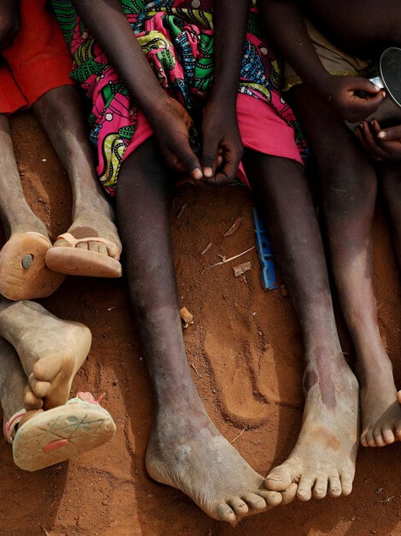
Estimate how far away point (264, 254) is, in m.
2.352
